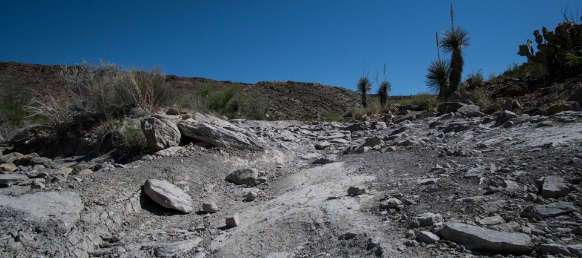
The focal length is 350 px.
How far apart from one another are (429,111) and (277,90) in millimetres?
18818

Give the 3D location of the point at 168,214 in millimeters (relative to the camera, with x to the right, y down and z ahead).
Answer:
(-1353, 943, 3859)

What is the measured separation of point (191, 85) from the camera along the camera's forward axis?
102 feet

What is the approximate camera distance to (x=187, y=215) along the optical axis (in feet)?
12.6

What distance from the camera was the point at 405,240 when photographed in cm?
236

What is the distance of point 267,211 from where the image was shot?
3650mm

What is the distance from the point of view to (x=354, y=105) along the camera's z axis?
85.7 ft

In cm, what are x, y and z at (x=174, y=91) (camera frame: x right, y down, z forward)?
(-321, -103, 965)

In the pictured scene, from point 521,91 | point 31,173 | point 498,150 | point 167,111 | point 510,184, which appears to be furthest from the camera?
point 521,91

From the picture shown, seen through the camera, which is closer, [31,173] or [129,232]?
[129,232]

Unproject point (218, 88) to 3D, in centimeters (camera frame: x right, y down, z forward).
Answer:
(-517, -292, 2486)

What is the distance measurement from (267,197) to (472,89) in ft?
36.5

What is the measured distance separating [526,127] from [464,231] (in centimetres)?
359

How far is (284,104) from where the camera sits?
78.0ft

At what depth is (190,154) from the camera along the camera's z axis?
5.47 metres

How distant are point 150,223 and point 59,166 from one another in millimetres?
3467

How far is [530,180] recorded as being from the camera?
2.90 metres

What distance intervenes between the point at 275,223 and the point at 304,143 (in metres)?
4.54

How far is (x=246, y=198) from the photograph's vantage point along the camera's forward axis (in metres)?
4.36

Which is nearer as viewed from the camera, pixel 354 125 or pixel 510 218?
pixel 510 218

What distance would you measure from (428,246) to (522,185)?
1.21 metres

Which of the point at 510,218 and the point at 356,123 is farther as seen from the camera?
the point at 356,123

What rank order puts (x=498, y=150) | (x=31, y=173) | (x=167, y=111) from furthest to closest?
(x=167, y=111)
(x=31, y=173)
(x=498, y=150)
